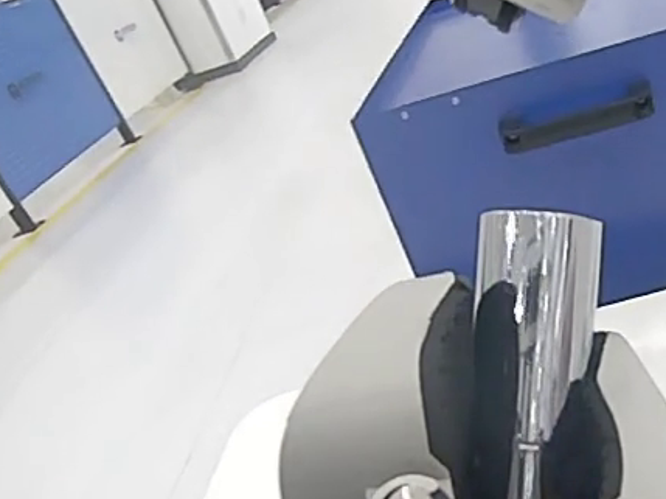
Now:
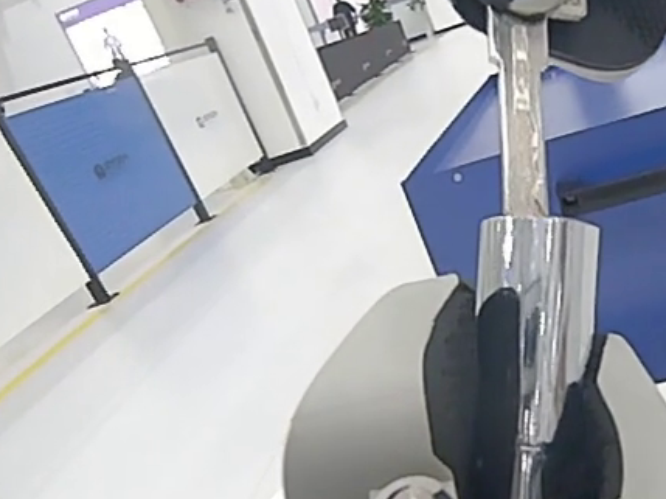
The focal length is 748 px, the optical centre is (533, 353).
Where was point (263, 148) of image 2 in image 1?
[187, 63]
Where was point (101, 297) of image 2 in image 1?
[26, 225]
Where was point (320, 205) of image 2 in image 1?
[253, 124]
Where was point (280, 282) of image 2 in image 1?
[215, 205]
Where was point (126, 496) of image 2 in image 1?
[74, 427]
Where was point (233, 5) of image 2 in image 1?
out of view
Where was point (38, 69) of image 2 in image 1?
out of view
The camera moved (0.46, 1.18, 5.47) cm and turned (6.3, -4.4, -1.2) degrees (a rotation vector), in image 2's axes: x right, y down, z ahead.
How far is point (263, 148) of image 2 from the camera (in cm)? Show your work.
Same point in image 1: (187, 63)
Lens distortion: too large to triangulate
Depth ≈ 653.6 cm
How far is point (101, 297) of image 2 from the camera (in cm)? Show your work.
Same point in image 1: (26, 225)
Lens distortion: too large to triangulate
Depth ≈ 416.9 cm
